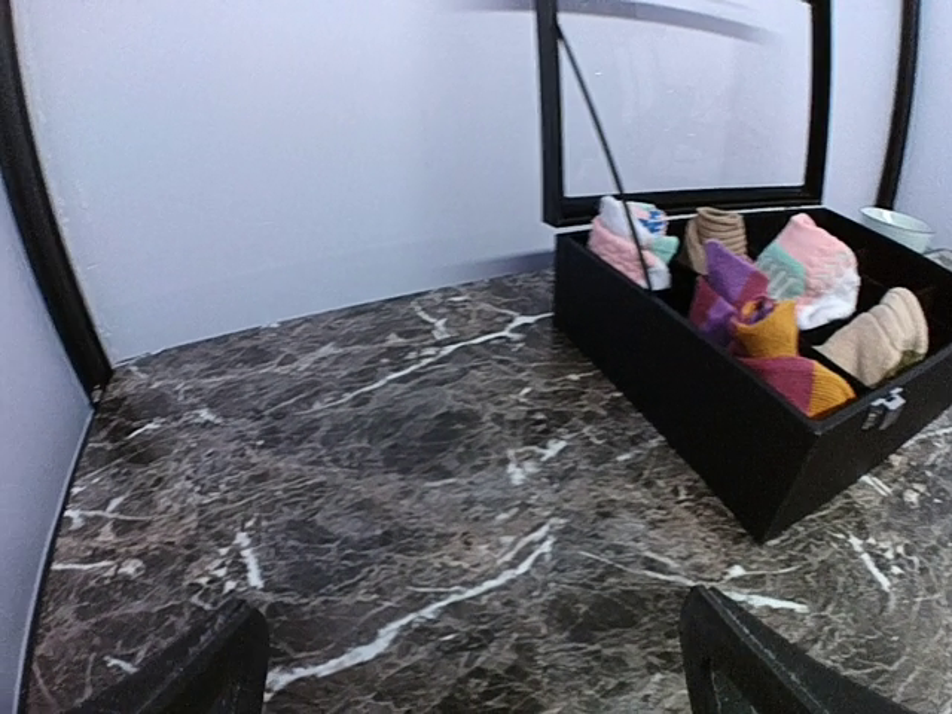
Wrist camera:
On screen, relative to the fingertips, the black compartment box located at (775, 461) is higher.
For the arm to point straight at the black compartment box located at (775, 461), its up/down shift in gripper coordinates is 1.5 inches down.
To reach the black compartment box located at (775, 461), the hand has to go right.
